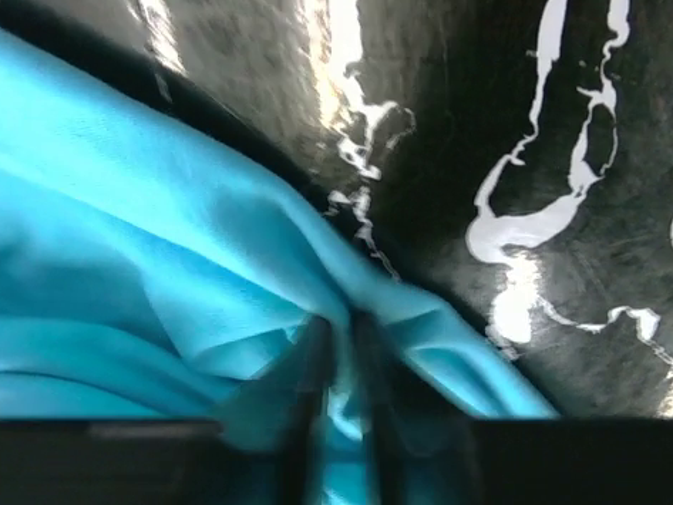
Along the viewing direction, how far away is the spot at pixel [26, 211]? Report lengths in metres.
0.139 metres
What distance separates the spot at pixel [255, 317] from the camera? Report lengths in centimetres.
13.7 centimetres
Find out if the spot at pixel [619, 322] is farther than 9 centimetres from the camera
yes
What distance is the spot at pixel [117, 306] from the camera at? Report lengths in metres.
0.150 metres
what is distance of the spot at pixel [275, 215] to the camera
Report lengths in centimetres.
12.7 centimetres
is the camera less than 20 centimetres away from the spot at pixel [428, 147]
yes
